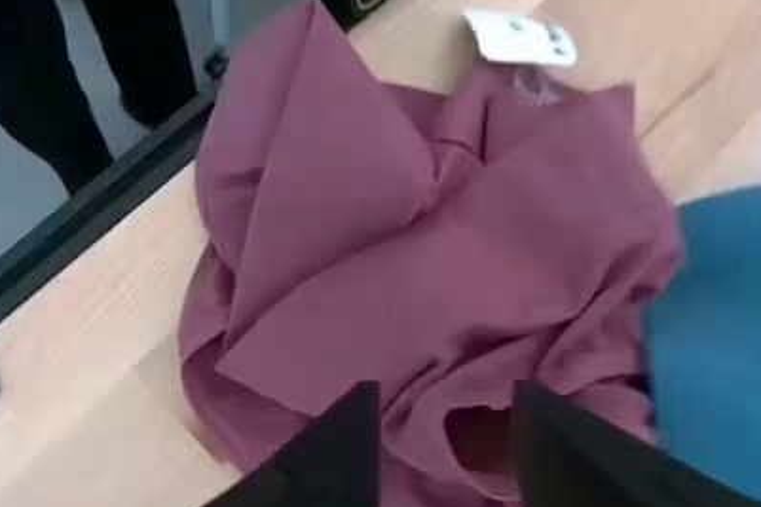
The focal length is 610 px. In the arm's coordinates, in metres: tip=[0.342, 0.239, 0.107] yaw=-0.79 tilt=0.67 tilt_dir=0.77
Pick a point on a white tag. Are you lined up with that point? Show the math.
White tag: at (519, 37)
Spot straight below the gripper: (424, 431)
Error right in the picture ≈ 0.036 m
Error up in the picture ≈ 0.137 m
Picture right, in the arm's axes = (cos(yaw), sin(yaw)) = (cos(-0.79), sin(-0.79)) = (0.704, -0.710)
Picture up, in the arm's axes = (-sin(yaw), cos(yaw)) = (0.710, 0.704)
Move = error right × picture right + error up × picture up = 0.036 × (0.704, -0.710) + 0.137 × (0.710, 0.704) = (0.123, 0.071) m
New position = tip + move = (0.342, 0.239) + (0.123, 0.071) = (0.465, 0.310) m
Distance to move = √(0.123² + 0.071²) = 0.142 m
Lined up (within 0.02 m)? 0.142 ≥ 0.02, so no
